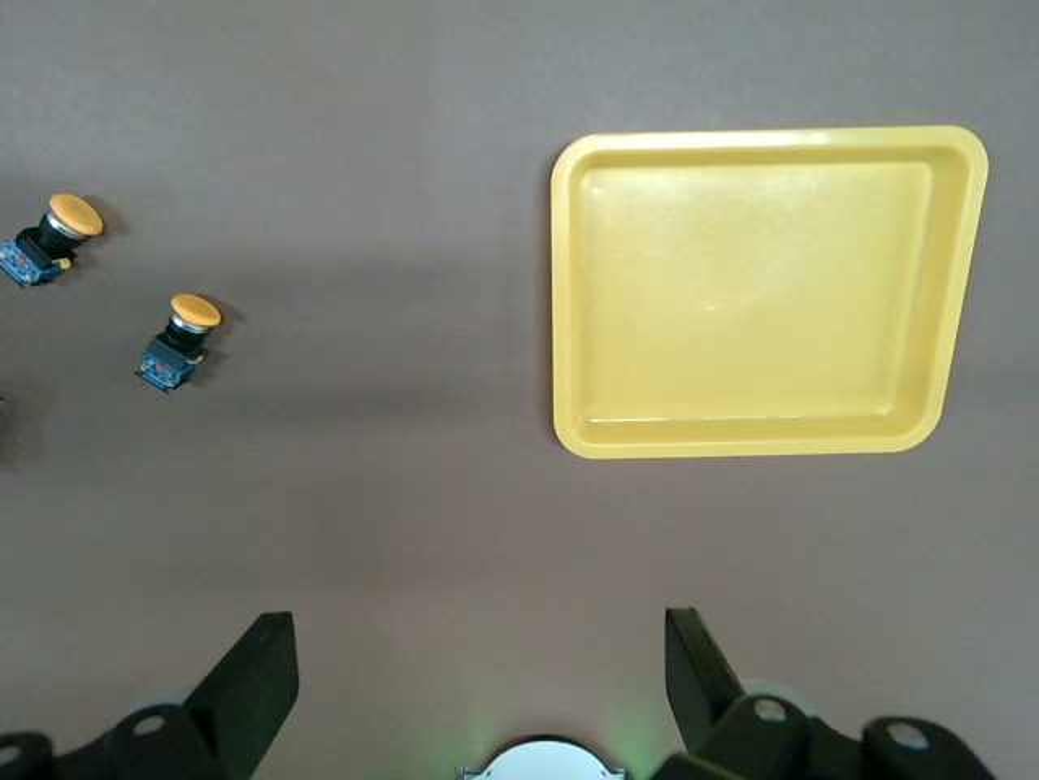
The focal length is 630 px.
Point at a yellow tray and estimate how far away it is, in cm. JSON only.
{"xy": [758, 285], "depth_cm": 52.7}
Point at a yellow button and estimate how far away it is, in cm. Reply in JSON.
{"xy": [73, 212], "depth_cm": 48.6}
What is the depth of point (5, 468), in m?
0.581
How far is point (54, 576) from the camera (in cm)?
61.7
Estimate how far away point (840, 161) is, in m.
0.495
